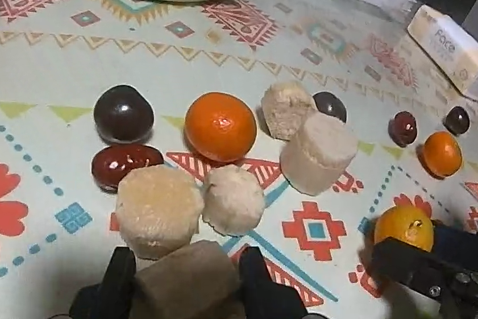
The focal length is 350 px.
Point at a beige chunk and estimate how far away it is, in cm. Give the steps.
Location: (157, 202)
Edge pixels: (137, 168), (177, 248)
Span in pixels = sqrt((177 - 137)**2 + (248 - 168)**2) = 89 px
True span ~ 3.3 cm
Distance = focal length * true span / span in pixels = 350 * 3.3 / 89 = 13.0 cm
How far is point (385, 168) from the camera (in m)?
0.21
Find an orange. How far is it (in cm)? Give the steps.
Location: (220, 125)
Edge pixels: (187, 110), (253, 143)
Span in pixels = sqrt((253 - 187)**2 + (143 - 110)**2) = 74 px
True span ~ 3.4 cm
Distance = focal length * true span / span in pixels = 350 * 3.4 / 74 = 16.1 cm
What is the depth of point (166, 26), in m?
0.25
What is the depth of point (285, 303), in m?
0.09
